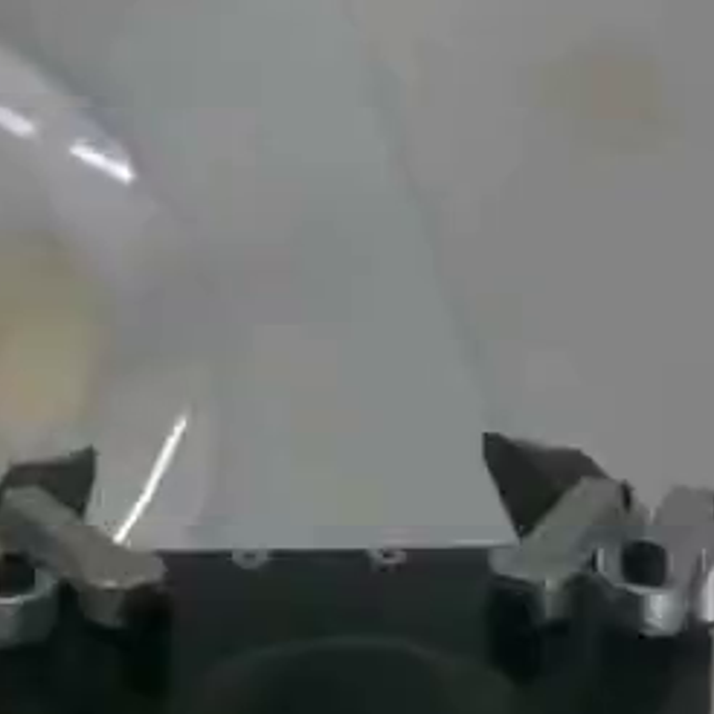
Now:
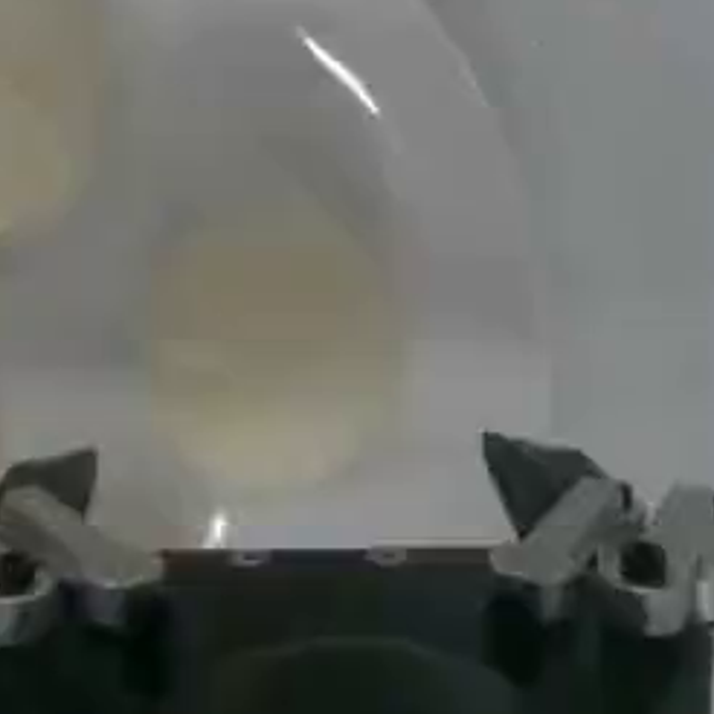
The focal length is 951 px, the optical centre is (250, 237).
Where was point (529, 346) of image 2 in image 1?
[185, 312]
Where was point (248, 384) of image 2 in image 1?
out of view
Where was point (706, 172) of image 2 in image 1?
[281, 191]
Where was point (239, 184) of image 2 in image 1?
out of view
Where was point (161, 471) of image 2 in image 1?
out of view
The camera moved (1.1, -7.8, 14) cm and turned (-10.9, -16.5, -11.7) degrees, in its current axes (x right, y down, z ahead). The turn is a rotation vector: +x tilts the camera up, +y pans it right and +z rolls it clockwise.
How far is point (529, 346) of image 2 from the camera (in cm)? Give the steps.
Same point in image 1: (185, 312)
Lens distortion: small
With the camera's turn undone = (185, 312) rotated by (10.9, 16.5, 11.7) degrees = (466, 144)
Parallax in y = 144 - 346 = -202 px
Pixels from centre = 144 - 237 = -93 px
Depth = (focal length * move down - pixels from centre * move ahead) / parallax = (951 * (-7.8) - (-93) * 14) / (-202) = (-7417.8 - (-1302)) / (-202) = -6115.8 / (-202) = 30.3 cm
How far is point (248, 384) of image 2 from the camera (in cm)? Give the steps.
Same point in image 1: out of view, so can't triangulate
Depth by eye: about 28.4 cm
